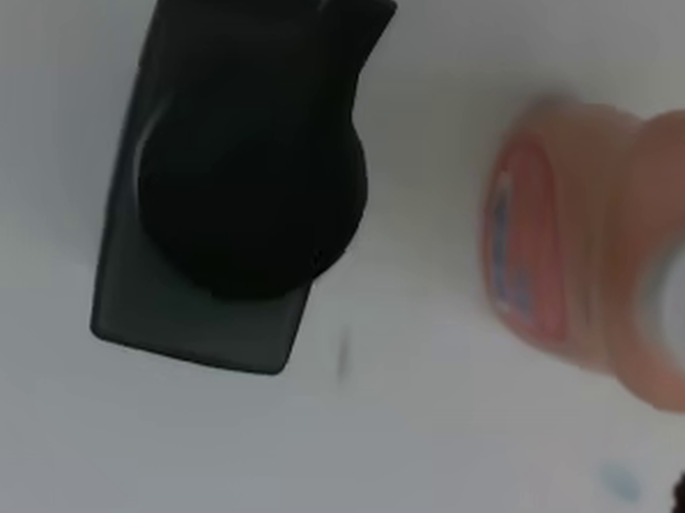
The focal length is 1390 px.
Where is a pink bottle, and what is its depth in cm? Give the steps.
Pixel: (640, 256)
Opposite edges: (647, 401), (669, 112)
Size in the image = √((669 - 647)² + (401 - 112)²) = 290 px
True size ≈ 5.5 cm
Depth = focal length × true size / size in the image = 1390 × 5.5 / 290 = 26.4 cm
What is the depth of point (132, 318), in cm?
23.5
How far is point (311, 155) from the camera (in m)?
0.200
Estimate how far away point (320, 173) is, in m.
0.200
